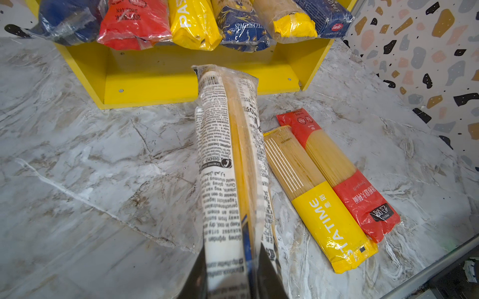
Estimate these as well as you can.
> If sunlight bounced off a mirror at the yellow-ended pack at x=346, y=246 and landed on the red-ended pack at x=135, y=24, which way in the frame would the reflected light travel, right or left?
Left.
> If a person has spotted the yellow-ended pack at x=346, y=246, is looking rightward in the picture the right advice for finding the red-ended pack at x=135, y=24?
No.
